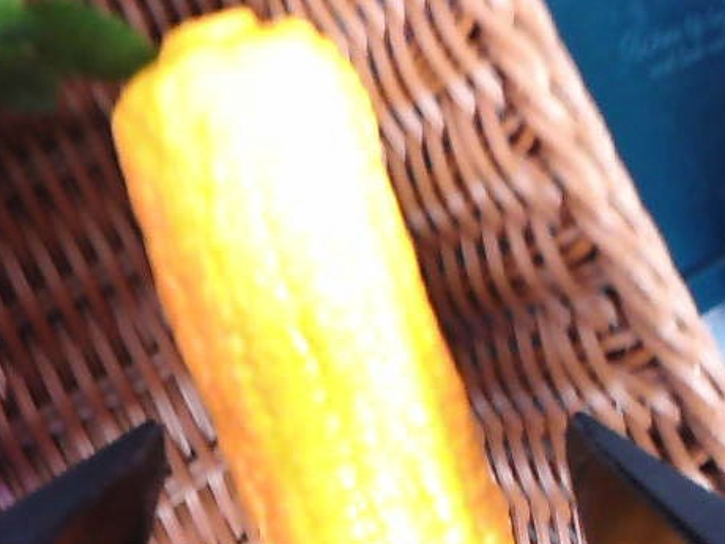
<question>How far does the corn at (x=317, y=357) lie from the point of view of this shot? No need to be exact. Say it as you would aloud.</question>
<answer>One hundred sixteen millimetres</answer>
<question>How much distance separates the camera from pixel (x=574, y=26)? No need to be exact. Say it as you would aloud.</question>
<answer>Two hundred two millimetres</answer>
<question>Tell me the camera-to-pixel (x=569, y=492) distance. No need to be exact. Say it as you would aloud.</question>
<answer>One hundred forty-seven millimetres</answer>
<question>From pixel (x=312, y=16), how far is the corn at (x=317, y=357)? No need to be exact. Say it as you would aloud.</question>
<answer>Seventy-three millimetres</answer>
